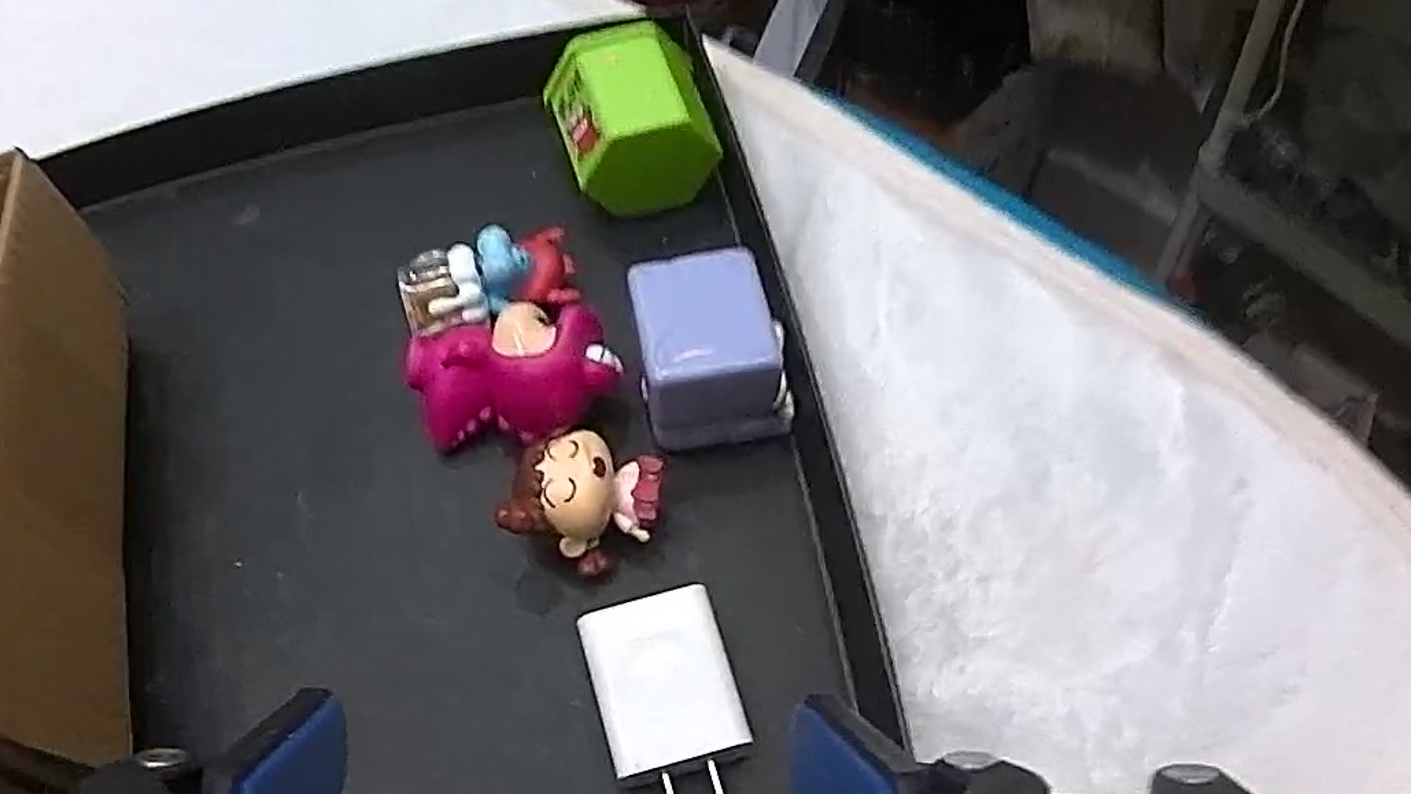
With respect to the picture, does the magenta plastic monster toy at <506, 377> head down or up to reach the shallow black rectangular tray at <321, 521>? down
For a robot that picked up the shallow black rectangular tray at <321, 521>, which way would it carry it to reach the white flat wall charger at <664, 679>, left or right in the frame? right
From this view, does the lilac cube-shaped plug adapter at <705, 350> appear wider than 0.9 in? yes
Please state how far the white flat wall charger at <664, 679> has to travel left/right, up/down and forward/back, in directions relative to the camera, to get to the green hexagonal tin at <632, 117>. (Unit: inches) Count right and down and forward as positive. -0.1, -6.5, 2.5
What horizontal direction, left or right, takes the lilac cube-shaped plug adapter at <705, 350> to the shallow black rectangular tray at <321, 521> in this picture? left
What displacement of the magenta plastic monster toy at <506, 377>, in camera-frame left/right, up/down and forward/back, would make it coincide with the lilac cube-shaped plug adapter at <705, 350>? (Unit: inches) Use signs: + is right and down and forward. 2.1, -0.2, -0.9
